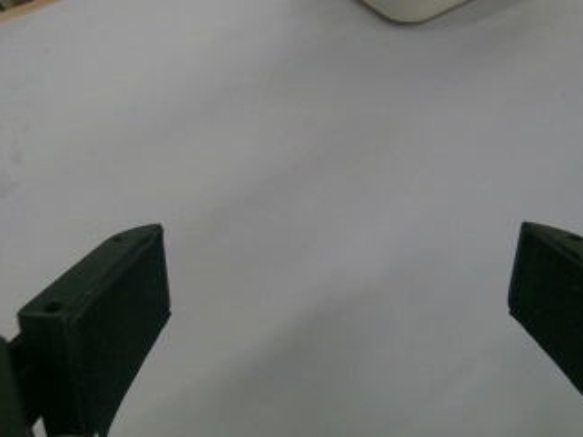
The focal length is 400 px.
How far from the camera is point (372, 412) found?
126mm

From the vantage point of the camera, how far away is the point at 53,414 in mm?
64

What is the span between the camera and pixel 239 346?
143 millimetres

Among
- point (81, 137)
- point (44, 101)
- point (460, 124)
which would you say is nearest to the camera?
point (460, 124)

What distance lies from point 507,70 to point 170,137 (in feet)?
0.598

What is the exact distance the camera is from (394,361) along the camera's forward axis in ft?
0.440

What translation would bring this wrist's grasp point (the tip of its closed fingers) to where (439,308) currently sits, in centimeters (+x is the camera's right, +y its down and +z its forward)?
(4.3, 2.5, 2.9)

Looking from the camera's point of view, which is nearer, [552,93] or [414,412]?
[414,412]

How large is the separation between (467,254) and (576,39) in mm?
157

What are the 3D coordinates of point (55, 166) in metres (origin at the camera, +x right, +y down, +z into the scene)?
(-0.122, -0.027, 0.205)

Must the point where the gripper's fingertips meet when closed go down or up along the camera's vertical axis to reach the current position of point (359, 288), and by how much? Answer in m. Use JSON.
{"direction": "down", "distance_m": 0.019}

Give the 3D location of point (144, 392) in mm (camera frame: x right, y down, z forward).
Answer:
(-51, 61, 138)

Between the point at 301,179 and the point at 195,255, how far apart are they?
0.058 meters

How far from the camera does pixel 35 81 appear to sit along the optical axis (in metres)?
0.251

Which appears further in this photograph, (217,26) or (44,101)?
(217,26)

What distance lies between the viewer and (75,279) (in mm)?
70

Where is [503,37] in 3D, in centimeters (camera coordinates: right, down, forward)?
(12.2, -10.4, 22.4)

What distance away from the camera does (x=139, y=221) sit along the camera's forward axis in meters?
0.180

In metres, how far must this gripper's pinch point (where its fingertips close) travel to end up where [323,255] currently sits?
0.047

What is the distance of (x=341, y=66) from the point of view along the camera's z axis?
8.86 inches

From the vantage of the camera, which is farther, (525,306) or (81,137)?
(81,137)

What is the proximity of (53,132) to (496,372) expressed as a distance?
24.2 centimetres

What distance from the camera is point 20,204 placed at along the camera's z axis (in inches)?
7.62

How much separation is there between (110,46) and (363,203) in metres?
0.208

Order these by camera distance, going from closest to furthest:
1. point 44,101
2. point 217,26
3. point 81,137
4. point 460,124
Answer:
1. point 460,124
2. point 81,137
3. point 44,101
4. point 217,26

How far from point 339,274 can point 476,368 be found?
0.057 m

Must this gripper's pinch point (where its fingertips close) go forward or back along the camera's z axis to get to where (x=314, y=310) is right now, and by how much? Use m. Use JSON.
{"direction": "forward", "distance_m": 0.034}
